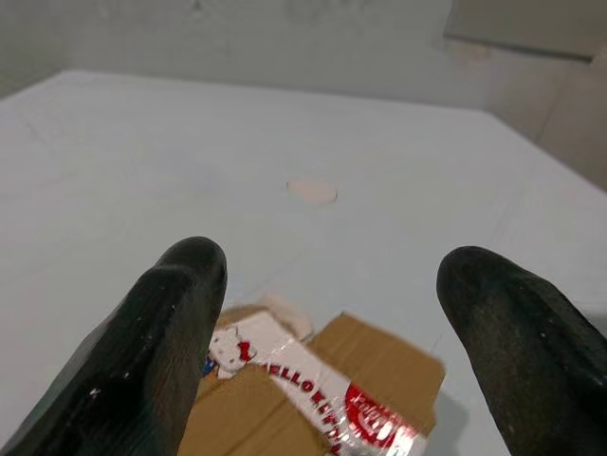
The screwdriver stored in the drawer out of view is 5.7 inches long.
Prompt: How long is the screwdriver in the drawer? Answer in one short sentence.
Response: The screwdriver is 5.7 inches long.

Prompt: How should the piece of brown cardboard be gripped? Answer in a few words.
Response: Gently by its edges, without crushing it

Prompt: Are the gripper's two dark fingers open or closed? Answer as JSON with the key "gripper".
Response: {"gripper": "open"}

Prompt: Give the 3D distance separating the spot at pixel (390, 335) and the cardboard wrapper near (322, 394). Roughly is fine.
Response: distance from the spot at pixel (390, 335) to the cardboard wrapper near (322, 394) is roughly 5 centimeters

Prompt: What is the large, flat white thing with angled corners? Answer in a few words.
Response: A white table

